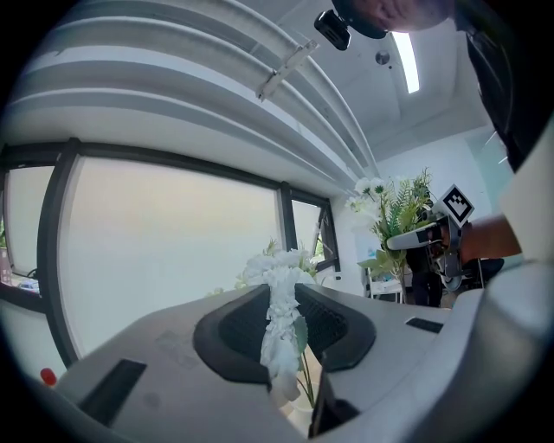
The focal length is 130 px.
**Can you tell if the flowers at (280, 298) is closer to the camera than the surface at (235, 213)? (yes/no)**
Yes.

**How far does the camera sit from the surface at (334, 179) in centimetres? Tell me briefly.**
The camera is 116.4 cm from the surface at (334, 179).

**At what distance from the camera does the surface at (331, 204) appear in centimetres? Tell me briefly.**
It's about 151.6 cm away.

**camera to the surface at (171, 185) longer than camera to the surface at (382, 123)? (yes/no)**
No.

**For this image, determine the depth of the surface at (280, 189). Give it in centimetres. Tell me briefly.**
I'd estimate 101.7 cm.

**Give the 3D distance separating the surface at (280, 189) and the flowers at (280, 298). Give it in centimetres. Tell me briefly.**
Somewhere around 96.4 cm.

